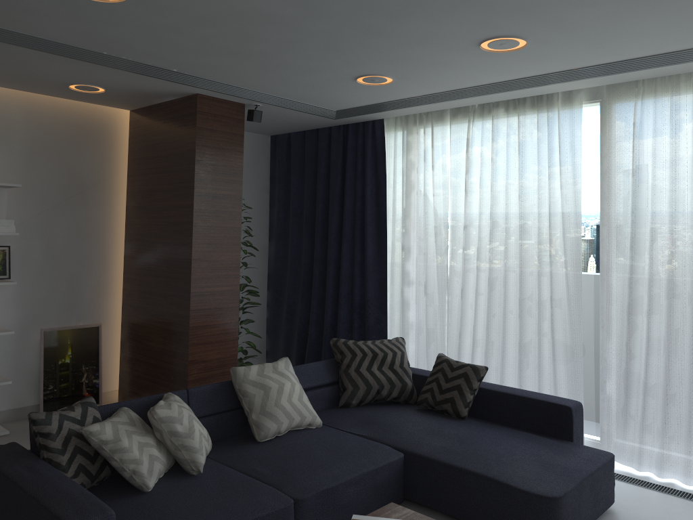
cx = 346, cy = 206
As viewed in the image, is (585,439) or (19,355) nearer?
(585,439)

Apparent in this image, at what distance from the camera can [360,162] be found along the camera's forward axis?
557cm

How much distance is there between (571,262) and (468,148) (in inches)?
47.5

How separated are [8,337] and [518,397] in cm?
379

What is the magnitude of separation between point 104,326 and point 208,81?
95.8 inches

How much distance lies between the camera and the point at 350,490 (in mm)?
2954

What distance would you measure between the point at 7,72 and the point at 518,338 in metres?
4.10

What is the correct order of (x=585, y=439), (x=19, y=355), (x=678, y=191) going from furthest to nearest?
(x=19, y=355), (x=585, y=439), (x=678, y=191)

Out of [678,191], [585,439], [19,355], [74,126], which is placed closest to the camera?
[678,191]

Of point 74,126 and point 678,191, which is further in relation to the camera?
point 74,126

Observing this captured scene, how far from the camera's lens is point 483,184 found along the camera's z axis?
15.7 feet

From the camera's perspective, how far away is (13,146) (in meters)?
4.67

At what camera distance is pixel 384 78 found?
401 cm

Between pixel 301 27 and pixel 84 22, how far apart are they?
3.65 ft

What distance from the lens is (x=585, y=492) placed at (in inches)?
119

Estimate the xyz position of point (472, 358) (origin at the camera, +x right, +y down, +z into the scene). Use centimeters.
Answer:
(100, 121, 475)

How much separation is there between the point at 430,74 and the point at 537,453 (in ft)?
7.73

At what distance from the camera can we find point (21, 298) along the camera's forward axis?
4686mm

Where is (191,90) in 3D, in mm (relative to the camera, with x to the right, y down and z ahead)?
(-1157, -869, 4471)

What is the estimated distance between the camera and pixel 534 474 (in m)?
3.03

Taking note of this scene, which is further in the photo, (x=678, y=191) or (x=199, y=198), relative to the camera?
(x=199, y=198)

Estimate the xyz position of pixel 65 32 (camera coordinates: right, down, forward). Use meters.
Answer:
(-1.51, -0.94, 3.22)

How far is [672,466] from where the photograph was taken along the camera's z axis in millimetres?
3741
